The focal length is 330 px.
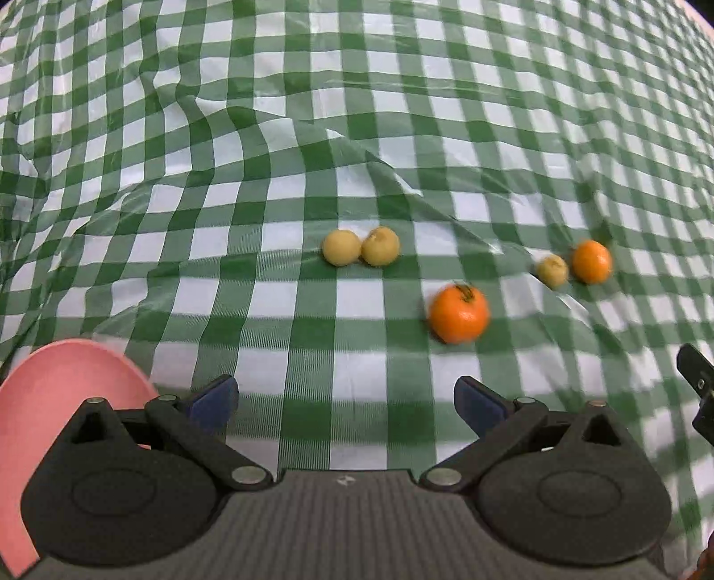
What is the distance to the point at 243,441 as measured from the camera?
0.543 feet

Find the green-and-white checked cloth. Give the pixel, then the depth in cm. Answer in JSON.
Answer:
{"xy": [357, 133], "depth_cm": 28.5}

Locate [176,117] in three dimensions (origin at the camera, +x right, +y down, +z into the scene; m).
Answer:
(-0.186, -0.193, 0.284)

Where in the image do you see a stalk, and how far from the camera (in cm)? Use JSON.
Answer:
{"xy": [466, 293], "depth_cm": 19.5}

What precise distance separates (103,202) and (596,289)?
49.7 centimetres

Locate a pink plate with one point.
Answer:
(58,383)

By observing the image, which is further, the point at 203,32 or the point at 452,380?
the point at 203,32

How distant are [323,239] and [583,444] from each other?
222 millimetres

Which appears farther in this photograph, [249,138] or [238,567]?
[249,138]

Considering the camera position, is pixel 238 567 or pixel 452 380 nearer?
pixel 238 567

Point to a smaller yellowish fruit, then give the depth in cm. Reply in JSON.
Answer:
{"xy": [552, 270], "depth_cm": 22.5}

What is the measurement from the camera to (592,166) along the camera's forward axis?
276mm

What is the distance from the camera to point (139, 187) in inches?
11.06

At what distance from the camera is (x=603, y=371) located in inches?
7.32

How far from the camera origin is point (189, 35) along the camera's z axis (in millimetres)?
253

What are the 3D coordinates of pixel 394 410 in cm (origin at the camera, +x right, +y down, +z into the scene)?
(2.6, 6.5, 18.0)

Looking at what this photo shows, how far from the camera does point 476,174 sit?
0.282 meters

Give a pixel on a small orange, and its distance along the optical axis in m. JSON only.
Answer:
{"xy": [591, 261], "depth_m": 0.224}

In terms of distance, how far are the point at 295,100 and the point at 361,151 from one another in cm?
9.6

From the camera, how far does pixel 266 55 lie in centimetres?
27.6

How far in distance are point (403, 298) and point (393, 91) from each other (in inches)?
8.78

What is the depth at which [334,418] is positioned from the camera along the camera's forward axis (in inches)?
6.95
